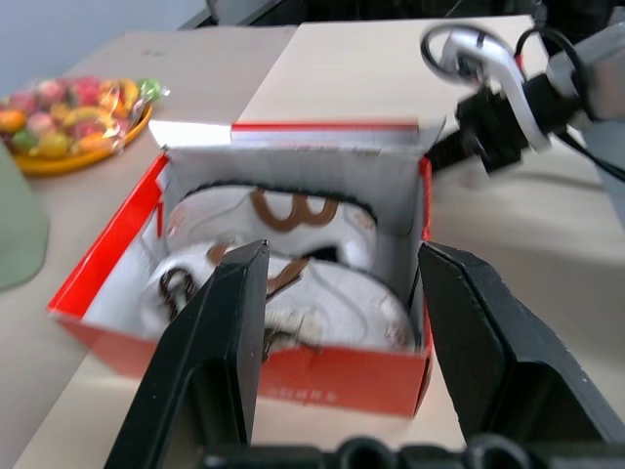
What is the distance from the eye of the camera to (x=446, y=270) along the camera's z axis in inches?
3.23

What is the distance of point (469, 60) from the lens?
27.1 centimetres

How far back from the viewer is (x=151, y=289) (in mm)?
211

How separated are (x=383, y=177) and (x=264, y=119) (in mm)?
245

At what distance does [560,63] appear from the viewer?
254 millimetres

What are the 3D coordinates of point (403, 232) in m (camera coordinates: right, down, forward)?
(0.071, -0.003, 0.298)

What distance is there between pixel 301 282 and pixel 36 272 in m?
0.26

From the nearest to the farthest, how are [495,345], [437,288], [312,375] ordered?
[495,345]
[437,288]
[312,375]

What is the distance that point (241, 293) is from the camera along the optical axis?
0.234 feet

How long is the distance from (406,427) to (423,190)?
0.14 meters

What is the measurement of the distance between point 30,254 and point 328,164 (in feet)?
0.85

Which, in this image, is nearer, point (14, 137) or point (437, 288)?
point (437, 288)

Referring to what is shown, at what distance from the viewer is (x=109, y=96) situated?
45.0 cm

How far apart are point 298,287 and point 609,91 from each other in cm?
22.8

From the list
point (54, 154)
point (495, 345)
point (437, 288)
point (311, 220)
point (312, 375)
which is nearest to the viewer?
point (495, 345)

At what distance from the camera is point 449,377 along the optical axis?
8.0 centimetres

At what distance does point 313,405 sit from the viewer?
0.23m

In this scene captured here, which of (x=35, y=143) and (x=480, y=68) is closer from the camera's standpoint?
(x=480, y=68)

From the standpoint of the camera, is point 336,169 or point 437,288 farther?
point 336,169

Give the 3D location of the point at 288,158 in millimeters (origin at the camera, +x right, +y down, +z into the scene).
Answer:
(-17, -55, 276)

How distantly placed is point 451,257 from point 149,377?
0.06m

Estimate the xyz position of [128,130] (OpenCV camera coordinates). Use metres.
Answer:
(-0.214, -0.123, 0.446)

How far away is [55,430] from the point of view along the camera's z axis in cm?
23.4
